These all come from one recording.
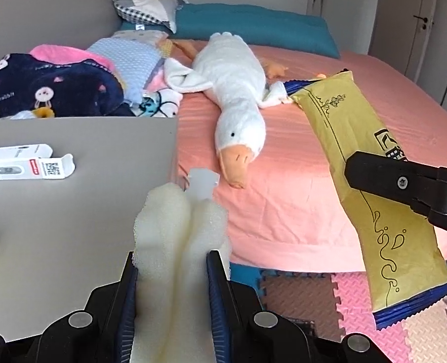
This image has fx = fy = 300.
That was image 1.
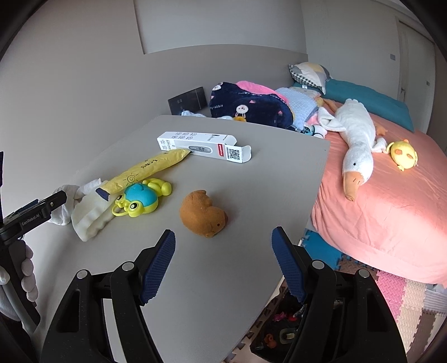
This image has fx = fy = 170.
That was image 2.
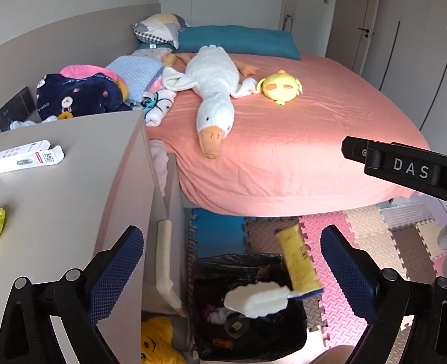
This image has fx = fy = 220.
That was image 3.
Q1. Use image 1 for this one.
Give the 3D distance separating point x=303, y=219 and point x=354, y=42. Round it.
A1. Straight line: 3.97 m.

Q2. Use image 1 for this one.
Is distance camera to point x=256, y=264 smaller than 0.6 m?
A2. nope

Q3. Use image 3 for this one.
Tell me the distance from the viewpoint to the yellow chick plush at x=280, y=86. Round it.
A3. It's 0.94 m away.

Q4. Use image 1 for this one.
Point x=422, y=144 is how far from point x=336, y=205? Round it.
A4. They're about 0.56 m apart.

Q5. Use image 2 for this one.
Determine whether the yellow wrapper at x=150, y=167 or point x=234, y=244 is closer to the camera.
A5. point x=234, y=244

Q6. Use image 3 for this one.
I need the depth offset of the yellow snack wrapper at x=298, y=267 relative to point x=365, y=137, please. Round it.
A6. Close to -0.52 m.

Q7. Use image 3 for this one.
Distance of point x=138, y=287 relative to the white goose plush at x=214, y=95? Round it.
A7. 0.70 m

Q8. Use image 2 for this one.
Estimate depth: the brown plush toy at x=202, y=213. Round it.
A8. Close to 0.15 m.

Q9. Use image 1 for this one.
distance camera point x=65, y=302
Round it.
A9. It's roughly 0.18 m from the lens.

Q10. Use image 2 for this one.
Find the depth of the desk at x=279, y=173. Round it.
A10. The desk at x=279, y=173 sits about 0.21 m away.

